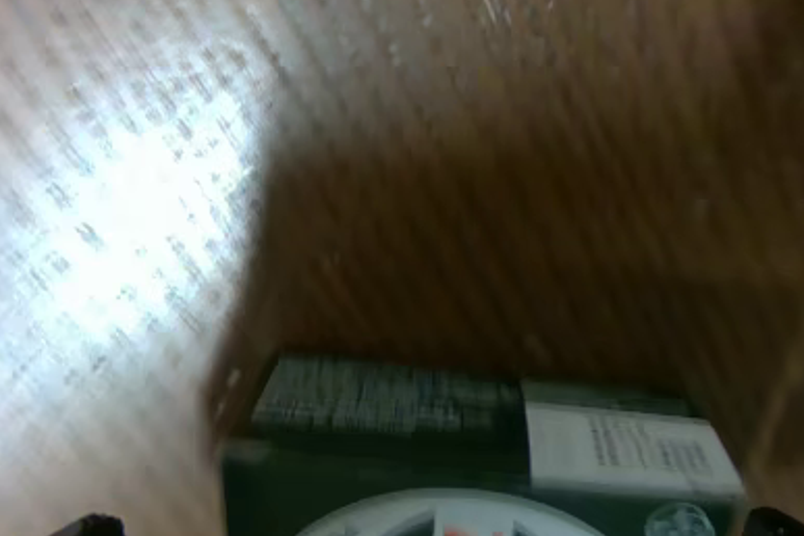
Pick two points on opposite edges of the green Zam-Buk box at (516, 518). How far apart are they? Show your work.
Actual size ~ 6.1 cm
Edge pixels: (227, 518), (732, 518)
Size in the image = 732 - 227 = 505 px
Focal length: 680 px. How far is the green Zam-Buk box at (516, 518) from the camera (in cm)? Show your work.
Depth = focal length * actual size / size in the image = 680 * 6.1 / 505 = 8.2 cm
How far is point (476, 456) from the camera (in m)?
0.082
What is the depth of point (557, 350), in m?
0.098
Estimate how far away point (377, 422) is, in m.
0.086
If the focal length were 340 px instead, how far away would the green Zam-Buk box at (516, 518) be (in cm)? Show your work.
Depth = focal length * actual size / size in the image = 340 * 6.1 / 505 = 4.1 cm
